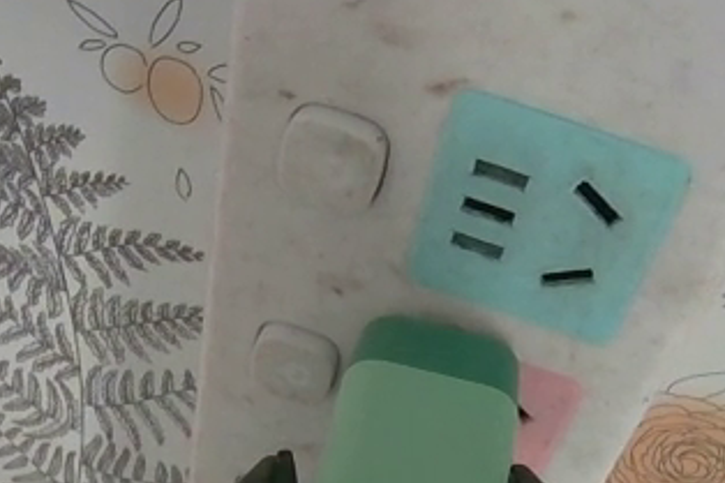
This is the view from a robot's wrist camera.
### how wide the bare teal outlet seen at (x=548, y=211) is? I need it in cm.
About 3.3 cm.

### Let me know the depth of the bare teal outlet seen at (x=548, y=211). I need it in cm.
About 12.8 cm.

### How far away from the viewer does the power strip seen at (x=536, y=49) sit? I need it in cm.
About 11.4 cm.

